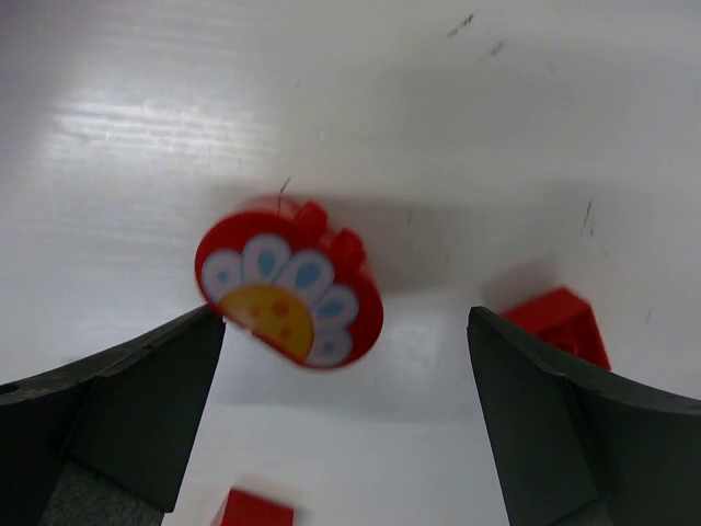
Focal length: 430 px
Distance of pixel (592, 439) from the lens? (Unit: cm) 6.9 cm
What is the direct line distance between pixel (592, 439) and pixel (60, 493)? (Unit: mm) 89 mm
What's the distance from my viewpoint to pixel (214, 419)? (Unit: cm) 17.9 cm
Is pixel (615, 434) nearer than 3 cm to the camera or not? no
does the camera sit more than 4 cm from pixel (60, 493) yes
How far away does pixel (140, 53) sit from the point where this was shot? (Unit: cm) 13.7 cm
